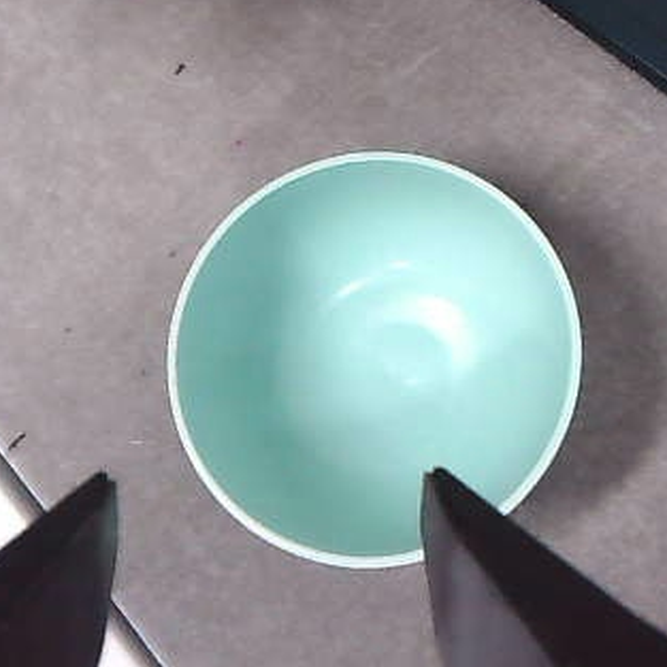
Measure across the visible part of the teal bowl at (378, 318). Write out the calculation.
True size ≈ 12.5 cm
Edge pixels: (190, 455), (555, 255)
Size in the image = √((555 - 190)² + (455 - 255)²) = 416 px
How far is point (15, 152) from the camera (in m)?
0.40
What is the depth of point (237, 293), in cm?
32.5
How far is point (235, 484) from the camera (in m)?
0.29
